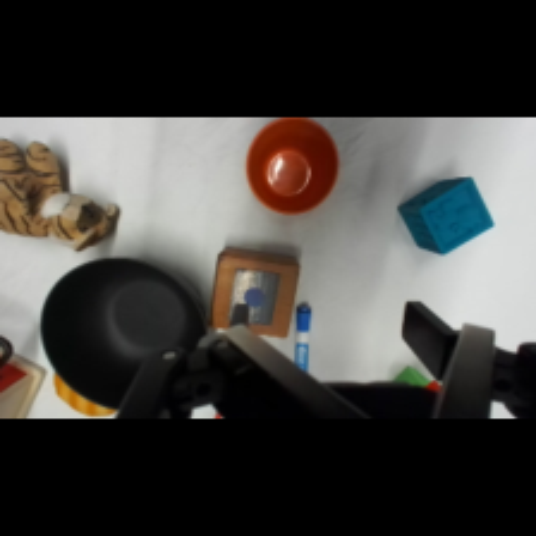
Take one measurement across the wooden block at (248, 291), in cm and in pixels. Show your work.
True span: about 8.3 cm
Edge pixels: (216, 286), (291, 298)
Apparent span = sqrt((291 - 216)^2 + (298 - 286)^2) = 76 px
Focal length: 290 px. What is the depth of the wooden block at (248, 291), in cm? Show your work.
Distance = focal length * true span / apparent span = 290 * 8.3 / 76 = 31.7 cm
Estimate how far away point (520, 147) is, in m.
0.315
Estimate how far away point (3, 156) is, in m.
0.298
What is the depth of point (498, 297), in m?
0.351
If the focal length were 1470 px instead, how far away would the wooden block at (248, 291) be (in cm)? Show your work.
Distance = focal length * true span / apparent span = 1470 * 8.3 / 76 = 160.5 cm
